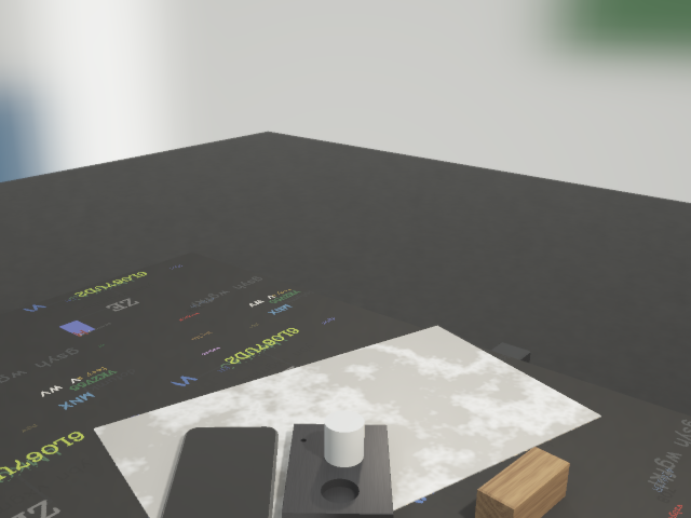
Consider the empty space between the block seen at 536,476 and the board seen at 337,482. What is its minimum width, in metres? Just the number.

0.058

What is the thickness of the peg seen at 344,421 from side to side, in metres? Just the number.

0.031

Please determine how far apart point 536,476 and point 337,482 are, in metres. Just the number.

0.144

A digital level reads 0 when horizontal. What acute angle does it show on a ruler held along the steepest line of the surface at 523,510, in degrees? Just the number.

90

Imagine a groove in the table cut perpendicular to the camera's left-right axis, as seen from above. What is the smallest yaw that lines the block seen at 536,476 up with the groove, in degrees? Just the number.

45

